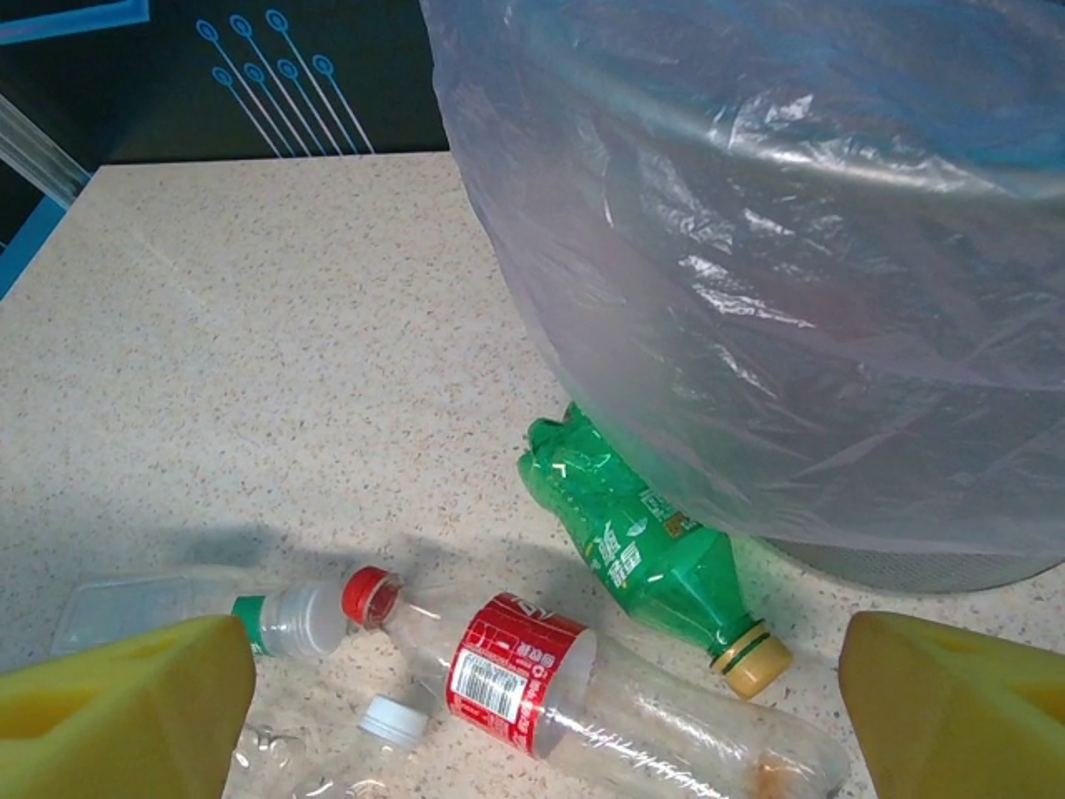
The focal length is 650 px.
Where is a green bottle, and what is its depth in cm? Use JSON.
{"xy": [668, 566], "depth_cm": 28.7}
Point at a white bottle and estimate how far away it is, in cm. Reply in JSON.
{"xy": [297, 620], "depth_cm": 33.7}
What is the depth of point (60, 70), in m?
0.611
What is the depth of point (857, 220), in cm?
8.7
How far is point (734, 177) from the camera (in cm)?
9.4
